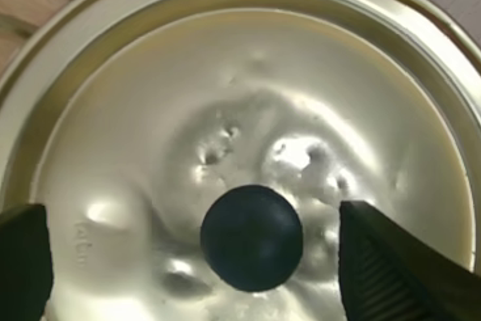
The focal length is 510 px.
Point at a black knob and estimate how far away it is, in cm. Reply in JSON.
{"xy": [252, 237], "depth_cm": 11.8}
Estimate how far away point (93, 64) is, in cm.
15.3
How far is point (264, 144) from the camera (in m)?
0.147
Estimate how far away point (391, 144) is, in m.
0.150
